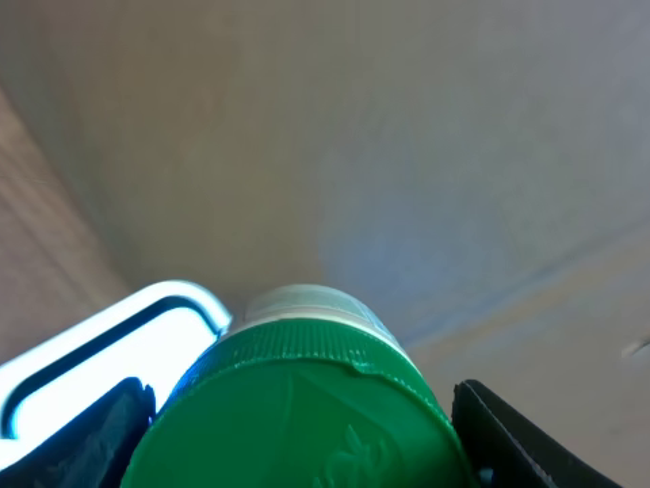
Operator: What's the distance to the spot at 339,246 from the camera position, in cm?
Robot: 22.4 centimetres
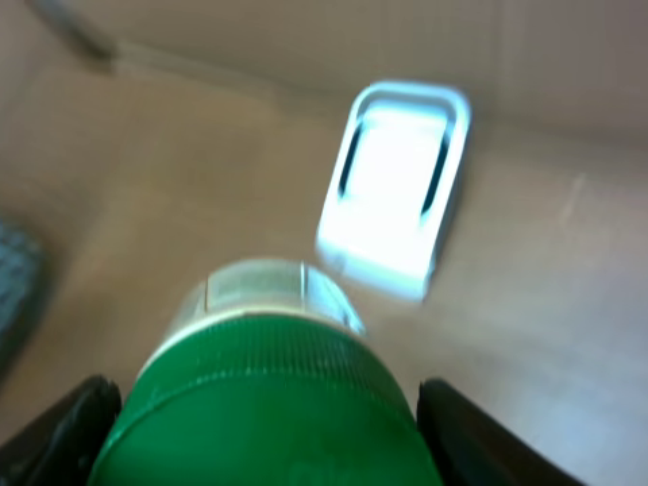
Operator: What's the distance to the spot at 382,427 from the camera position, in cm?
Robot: 7.3 centimetres
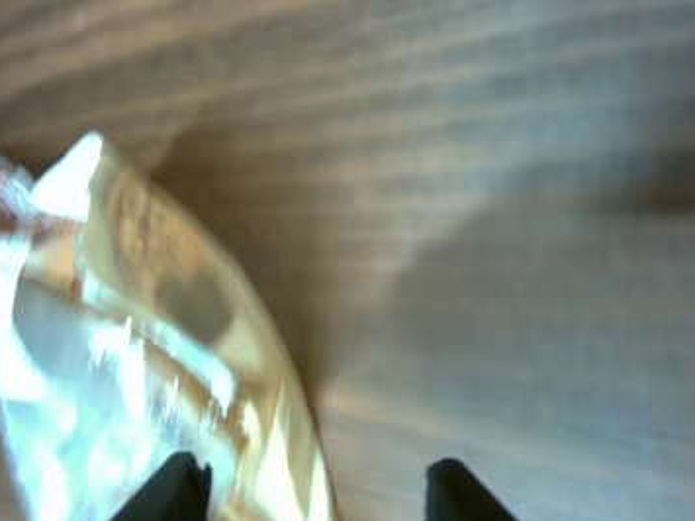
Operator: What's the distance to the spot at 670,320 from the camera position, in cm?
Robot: 12.7 centimetres
